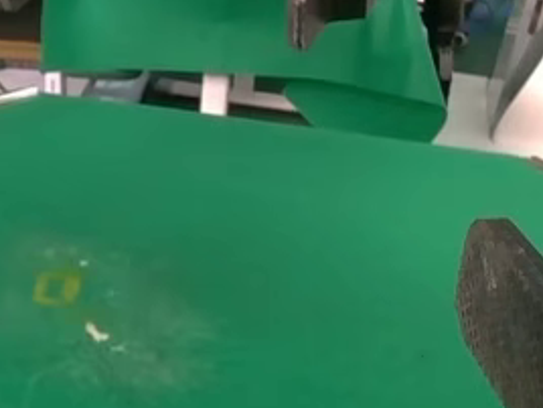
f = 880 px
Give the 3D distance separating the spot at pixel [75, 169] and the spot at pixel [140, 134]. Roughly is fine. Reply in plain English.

About 3 inches, straight-line.

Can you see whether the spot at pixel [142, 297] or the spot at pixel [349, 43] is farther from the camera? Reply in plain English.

The spot at pixel [349, 43] sits farther back.

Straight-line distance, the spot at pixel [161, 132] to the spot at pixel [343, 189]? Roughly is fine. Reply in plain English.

Somewhere around 7 inches.

